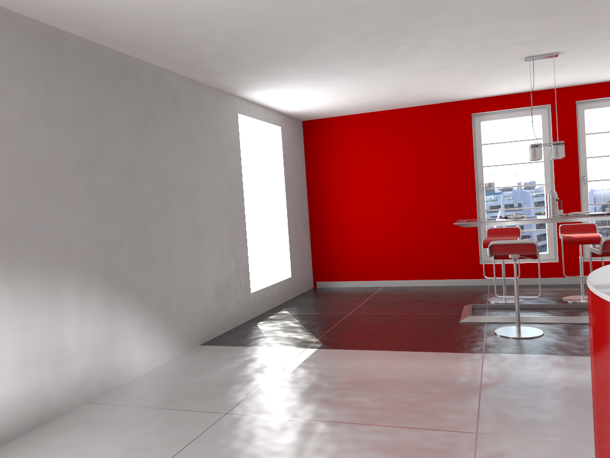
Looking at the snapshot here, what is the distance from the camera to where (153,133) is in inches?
181

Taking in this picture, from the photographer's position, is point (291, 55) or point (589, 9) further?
point (291, 55)

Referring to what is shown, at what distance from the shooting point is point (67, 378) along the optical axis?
140 inches

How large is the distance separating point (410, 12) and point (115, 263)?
9.42ft

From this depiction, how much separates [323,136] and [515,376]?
5.20 m

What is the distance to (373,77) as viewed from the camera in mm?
5695

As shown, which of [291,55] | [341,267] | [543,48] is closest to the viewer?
[291,55]

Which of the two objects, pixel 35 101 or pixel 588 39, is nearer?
pixel 35 101

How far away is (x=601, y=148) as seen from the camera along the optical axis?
693 cm

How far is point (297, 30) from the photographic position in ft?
13.1

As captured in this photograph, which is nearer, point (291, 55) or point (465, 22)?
point (465, 22)

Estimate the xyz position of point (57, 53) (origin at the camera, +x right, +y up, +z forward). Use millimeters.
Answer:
(-1692, 1195, 3612)

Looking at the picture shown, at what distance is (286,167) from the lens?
7484 mm

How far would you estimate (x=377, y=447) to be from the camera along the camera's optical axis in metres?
2.72

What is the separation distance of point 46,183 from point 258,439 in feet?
6.96

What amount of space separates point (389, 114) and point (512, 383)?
5.01 m

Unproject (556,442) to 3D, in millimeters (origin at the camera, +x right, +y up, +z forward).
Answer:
(1260, -1066, 2644)

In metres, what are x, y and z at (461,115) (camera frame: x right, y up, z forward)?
(2.19, 1.58, 7.38)

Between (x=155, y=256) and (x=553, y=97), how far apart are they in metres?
5.54

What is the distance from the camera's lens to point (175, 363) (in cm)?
454

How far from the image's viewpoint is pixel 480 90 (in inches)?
268

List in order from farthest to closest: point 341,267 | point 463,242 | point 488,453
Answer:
1. point 341,267
2. point 463,242
3. point 488,453

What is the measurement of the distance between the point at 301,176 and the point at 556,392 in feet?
17.5
